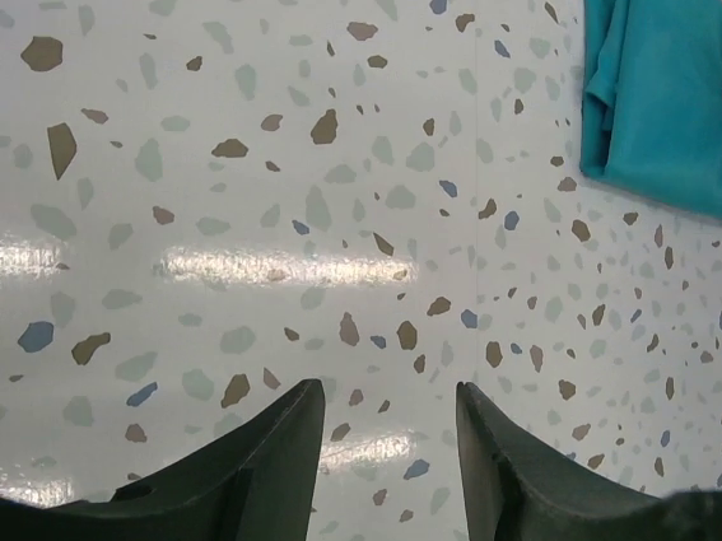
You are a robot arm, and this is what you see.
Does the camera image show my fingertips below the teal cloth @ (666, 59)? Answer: Yes.
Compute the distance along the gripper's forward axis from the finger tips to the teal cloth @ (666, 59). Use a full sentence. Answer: Looking down the gripper's axis, the fingertips are behind the teal cloth @ (666, 59) by 33.9 cm.
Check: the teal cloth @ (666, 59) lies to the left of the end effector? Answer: No
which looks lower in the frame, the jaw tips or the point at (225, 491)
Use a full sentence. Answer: In the frame, the point at (225, 491) appears lower than the jaw tips.
